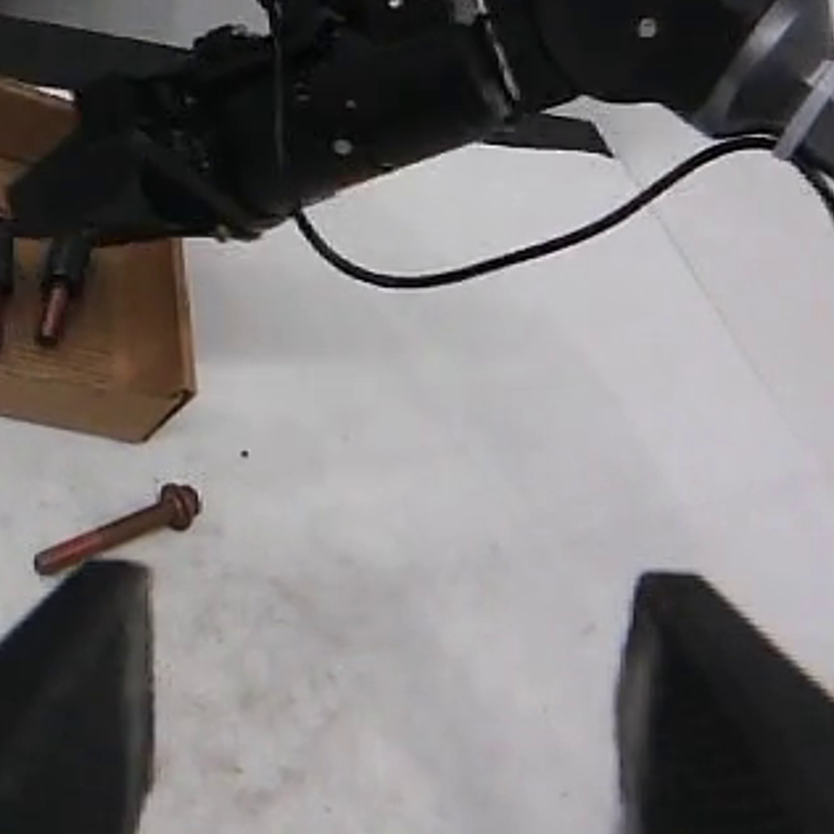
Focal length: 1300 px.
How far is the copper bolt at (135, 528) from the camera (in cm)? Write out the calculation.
Real size: about 6.9 cm
Edges: (45, 576), (197, 496)
Size in the image = sqrt((197 - 45)^2 + (576 - 496)^2) = 172 px
Distance = focal length * real size / size in the image = 1300 * 6.9 / 172 = 52.2 cm
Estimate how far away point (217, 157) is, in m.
0.462
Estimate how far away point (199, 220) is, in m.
0.484
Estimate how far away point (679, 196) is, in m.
0.959
